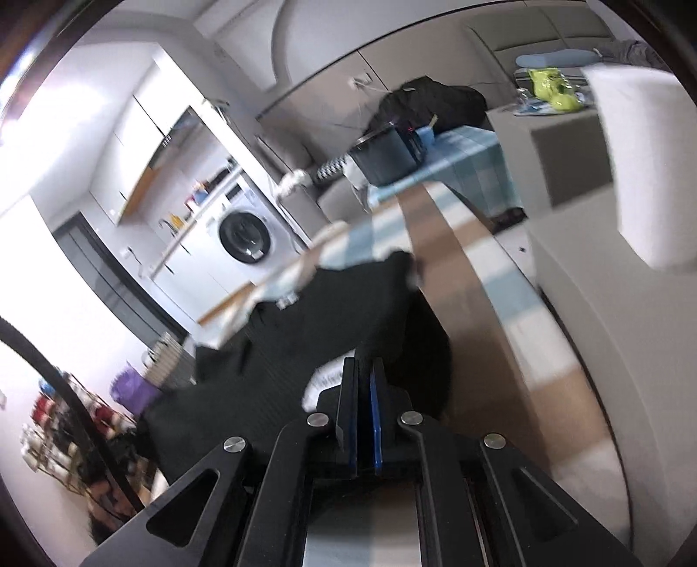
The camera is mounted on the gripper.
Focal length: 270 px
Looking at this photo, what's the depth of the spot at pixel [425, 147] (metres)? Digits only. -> 1.10
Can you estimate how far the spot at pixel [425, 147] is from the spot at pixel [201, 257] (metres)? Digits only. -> 2.40
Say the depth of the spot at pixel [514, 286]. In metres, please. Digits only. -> 0.23
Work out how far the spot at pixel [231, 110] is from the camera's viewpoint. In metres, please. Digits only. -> 1.68
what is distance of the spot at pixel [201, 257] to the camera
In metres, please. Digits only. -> 2.42
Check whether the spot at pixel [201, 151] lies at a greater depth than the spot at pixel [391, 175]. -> Yes.
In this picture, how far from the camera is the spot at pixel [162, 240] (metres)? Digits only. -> 2.80
